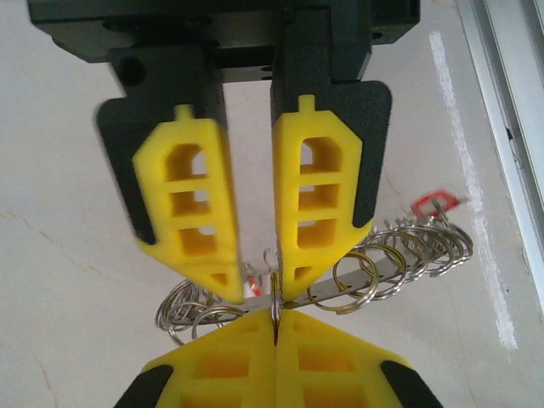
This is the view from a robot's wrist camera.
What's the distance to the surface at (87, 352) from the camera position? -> Approximately 30.3 cm.
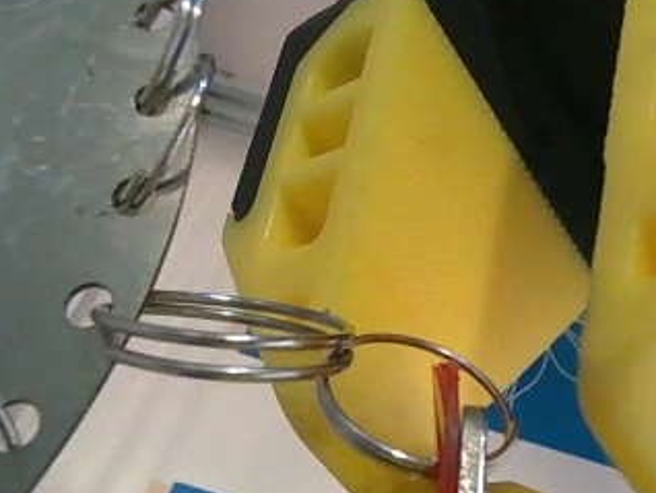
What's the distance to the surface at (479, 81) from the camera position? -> Approximately 11.4 cm.
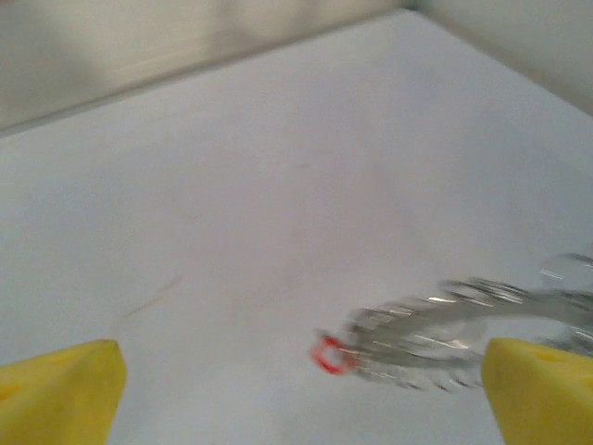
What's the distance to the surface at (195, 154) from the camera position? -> Approximately 44.0 cm.
